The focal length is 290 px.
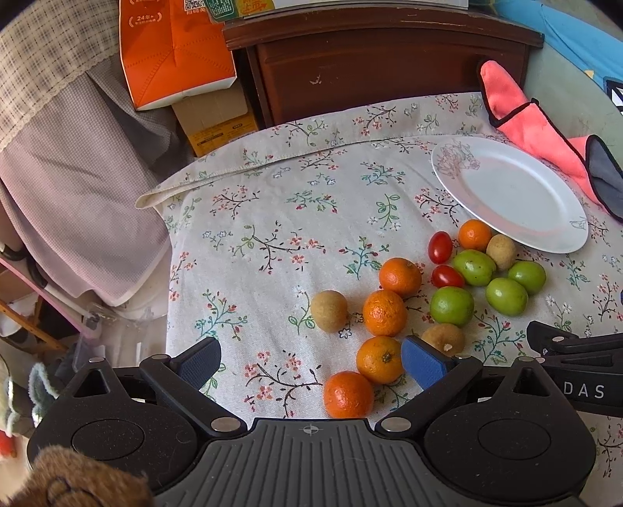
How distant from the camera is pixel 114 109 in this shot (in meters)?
0.323

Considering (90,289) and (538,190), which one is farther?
(90,289)

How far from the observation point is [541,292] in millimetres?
193

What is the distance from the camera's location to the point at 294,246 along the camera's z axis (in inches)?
10.25

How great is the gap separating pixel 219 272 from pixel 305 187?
0.427 feet

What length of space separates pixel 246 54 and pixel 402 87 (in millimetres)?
212

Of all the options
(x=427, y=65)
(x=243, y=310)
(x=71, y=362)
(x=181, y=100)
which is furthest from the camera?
(x=71, y=362)

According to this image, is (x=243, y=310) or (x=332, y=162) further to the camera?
(x=332, y=162)

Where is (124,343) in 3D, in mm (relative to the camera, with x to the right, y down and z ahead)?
(-456, 177, 583)

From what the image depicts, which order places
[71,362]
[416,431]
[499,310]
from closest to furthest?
1. [416,431]
2. [499,310]
3. [71,362]

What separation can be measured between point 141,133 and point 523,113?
1.978 feet

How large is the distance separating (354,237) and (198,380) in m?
0.186

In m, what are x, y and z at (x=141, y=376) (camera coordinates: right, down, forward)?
(-0.058, 0.036, 0.081)

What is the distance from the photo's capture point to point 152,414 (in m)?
0.058

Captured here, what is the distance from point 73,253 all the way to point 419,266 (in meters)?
0.530

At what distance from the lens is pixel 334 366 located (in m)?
0.194

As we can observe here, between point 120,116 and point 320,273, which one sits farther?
point 120,116

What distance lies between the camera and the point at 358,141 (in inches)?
13.62

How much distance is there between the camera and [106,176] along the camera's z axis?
1.191 feet

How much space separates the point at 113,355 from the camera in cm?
56.8

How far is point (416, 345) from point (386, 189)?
0.663 feet

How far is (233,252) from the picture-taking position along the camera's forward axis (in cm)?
26.5

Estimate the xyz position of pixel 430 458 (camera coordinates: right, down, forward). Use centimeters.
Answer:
(2.5, 3.9, 4.7)
